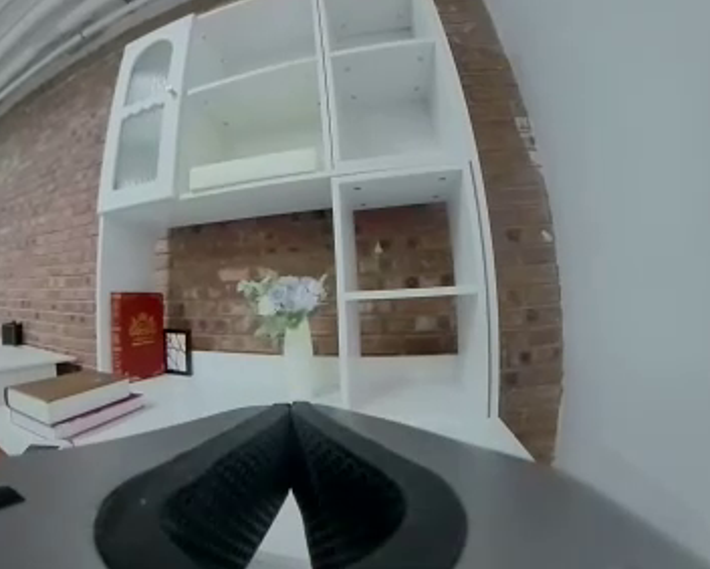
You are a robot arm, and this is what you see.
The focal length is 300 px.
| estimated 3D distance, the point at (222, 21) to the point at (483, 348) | 117.2 centimeters |
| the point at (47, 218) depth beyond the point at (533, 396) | 21.4 centimeters |
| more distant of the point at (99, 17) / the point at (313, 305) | The point at (99, 17) |
